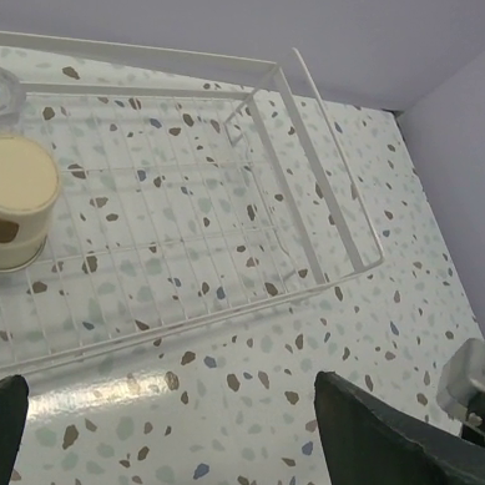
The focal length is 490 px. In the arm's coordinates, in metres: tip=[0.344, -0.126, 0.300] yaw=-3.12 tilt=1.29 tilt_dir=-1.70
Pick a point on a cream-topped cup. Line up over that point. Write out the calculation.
Cream-topped cup: pixel (4, 203)
Spot straight below the gripper: (14, 460)
Gap right in the image ≈ -0.049 m
Gap up in the image ≈ 0.145 m
Image right, in the arm's axes = (cos(yaw), sin(yaw)) = (cos(-3.12), sin(-3.12)) = (-1.000, -0.022)
Image up, in the arm's axes = (-sin(yaw), cos(yaw)) = (0.022, -1.000)
Move = gap right · image right + gap up · image up = -0.049 · (-1.000, -0.022) + 0.145 · (0.022, -1.000) = (0.052, -0.144) m
Target = tip + move = (0.344, -0.126) + (0.052, -0.144) = (0.396, -0.270) m
Length of the move = √(0.052² + (-0.144)²) = 0.153 m
Lined up already (within 0.02 m)? 0.153 ≥ 0.02, so no
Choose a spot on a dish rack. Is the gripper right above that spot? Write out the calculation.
Dish rack: pixel (166, 210)
Spot straight below the gripper: (14, 460)
Gap right in the image ≈ 0.122 m
Gap up in the image ≈ 0.270 m
Image right, in the arm's axes = (cos(yaw), sin(yaw)) = (cos(-3.12), sin(-3.12)) = (-1.000, -0.022)
Image up, in the arm's axes = (-sin(yaw), cos(yaw)) = (0.022, -1.000)
Move = gap right · image right + gap up · image up = 0.122 · (-1.000, -0.022) + 0.270 · (0.022, -1.000) = (-0.116, -0.273) m
Target = tip + move = (0.344, -0.126) + (-0.116, -0.273) = (0.228, -0.399) m
Length of the move = √((-0.116)² + (-0.273)²) = 0.297 m
Lined up (within 0.02 m)? 0.297 ≥ 0.02, so no
